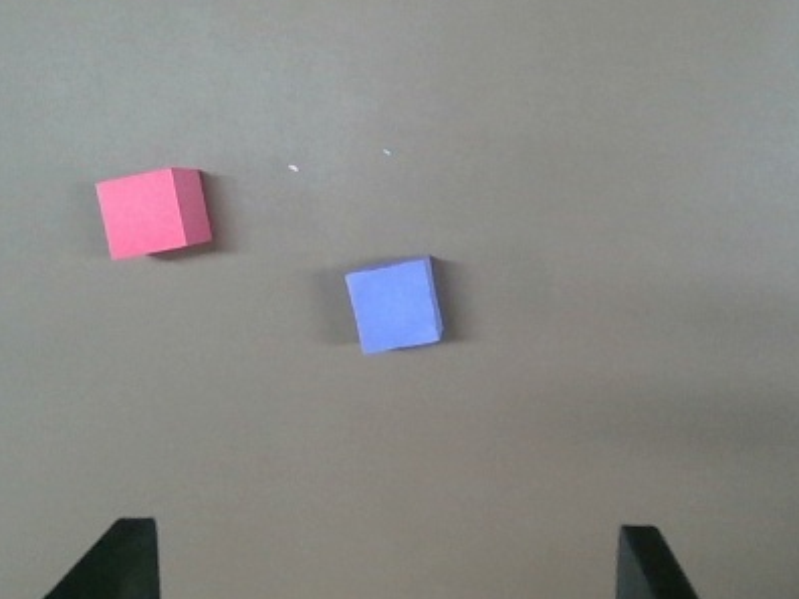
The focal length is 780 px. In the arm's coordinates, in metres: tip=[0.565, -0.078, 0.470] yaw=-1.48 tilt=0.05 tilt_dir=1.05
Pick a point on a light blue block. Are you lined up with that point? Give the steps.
Light blue block: at (394, 295)
Going straight down, the gripper lands at: (450, 309)
Gap right in the image ~ -0.040 m
Gap up in the image ~ 0.019 m
Image right, in the arm's axes = (cos(yaw), sin(yaw)) = (cos(-1.48), sin(-1.48)) = (0.091, -0.996)
Image up, in the arm's axes = (-sin(yaw), cos(yaw)) = (0.996, 0.091)
Move = gap right * image right + gap up * image up = -0.040 * (0.091, -0.996) + 0.019 * (0.996, 0.091) = (0.015, 0.042) m
Goal = tip + move = (0.565, -0.078) + (0.015, 0.042) = (0.580, -0.036) m
Length of the move = sqrt(0.015**2 + 0.042**2) = 0.045 m
Lined up (within 0.02 m)? 0.045 >= 0.02, so no
